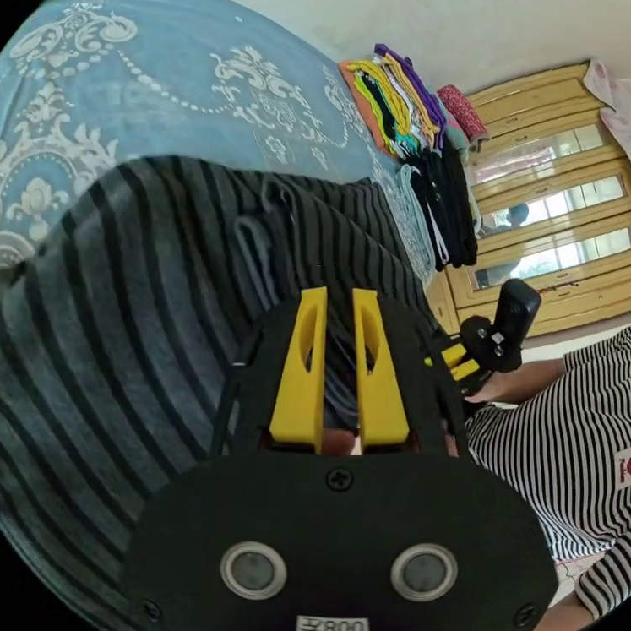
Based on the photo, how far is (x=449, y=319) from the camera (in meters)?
1.79

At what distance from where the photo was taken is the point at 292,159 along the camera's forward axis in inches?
14.09

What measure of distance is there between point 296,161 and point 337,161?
15.3 cm

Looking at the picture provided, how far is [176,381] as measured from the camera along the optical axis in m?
0.17

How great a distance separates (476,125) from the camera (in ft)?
2.50

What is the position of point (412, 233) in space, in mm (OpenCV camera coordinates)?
(329, -280, 736)

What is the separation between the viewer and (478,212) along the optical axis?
1220 millimetres

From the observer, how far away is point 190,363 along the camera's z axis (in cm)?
17.6

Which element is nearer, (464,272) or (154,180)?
(154,180)

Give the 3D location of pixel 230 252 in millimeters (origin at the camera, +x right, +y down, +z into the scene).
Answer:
(-84, -59, 220)

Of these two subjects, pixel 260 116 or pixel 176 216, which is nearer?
pixel 176 216

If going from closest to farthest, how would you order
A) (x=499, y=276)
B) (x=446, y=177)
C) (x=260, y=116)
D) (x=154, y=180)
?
1. (x=154, y=180)
2. (x=260, y=116)
3. (x=446, y=177)
4. (x=499, y=276)

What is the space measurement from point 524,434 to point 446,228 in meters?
0.65

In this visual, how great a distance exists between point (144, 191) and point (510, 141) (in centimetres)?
197.1

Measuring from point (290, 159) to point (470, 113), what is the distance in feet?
3.89

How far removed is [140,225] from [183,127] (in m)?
0.20

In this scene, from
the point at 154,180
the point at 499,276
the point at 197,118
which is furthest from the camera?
the point at 499,276

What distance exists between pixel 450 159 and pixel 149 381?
3.018 feet

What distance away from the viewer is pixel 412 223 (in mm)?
746

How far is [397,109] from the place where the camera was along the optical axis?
1.909ft

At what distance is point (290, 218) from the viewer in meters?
0.24

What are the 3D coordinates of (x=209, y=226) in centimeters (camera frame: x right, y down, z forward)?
(-9.8, -7.9, 19.8)
